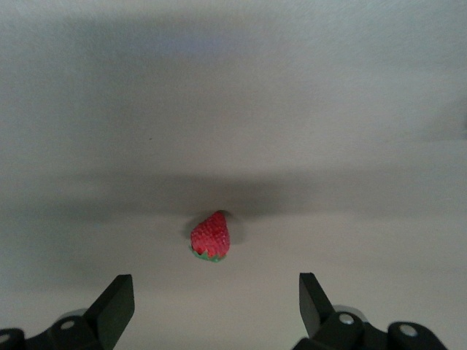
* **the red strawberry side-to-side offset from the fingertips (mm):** 8 to the left
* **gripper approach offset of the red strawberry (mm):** 51
